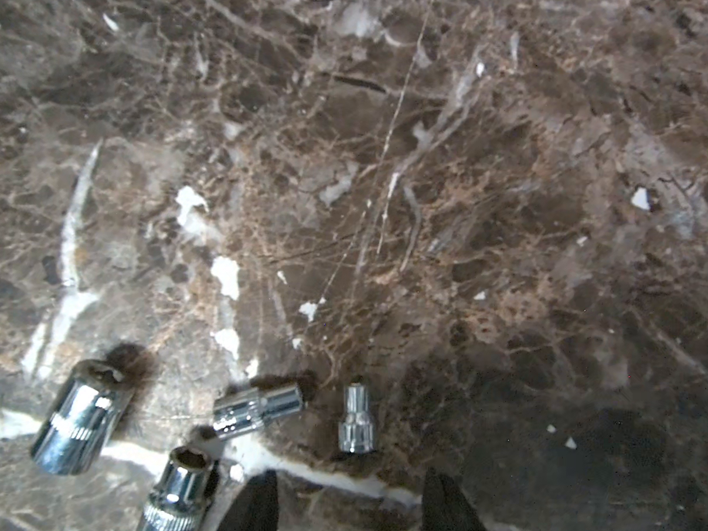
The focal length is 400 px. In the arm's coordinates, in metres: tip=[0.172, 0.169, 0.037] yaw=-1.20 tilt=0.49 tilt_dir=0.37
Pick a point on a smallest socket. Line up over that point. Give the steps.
Smallest socket: at (354, 419)
Spot straight below the gripper: (347, 440)
Error right in the image ≈ 0.003 m
Error up in the image ≈ 0.007 m
Image right, in the arm's axes = (cos(yaw), sin(yaw)) = (cos(-1.20), sin(-1.20)) = (0.362, -0.932)
Image up, in the arm's axes = (-sin(yaw), cos(yaw)) = (0.932, 0.362)
Move = error right × image right + error up × image up = 0.003 × (0.362, -0.932) + 0.007 × (0.932, 0.362) = (0.008, 0.000) m
New position = tip + move = (0.172, 0.169) + (0.008, 0.000) = (0.180, 0.169) m
Distance to move = √(0.008² + 0.000²) = 0.008 m
Lined up before the move (within 0.02 m)? 0.008 < 0.02, so yes
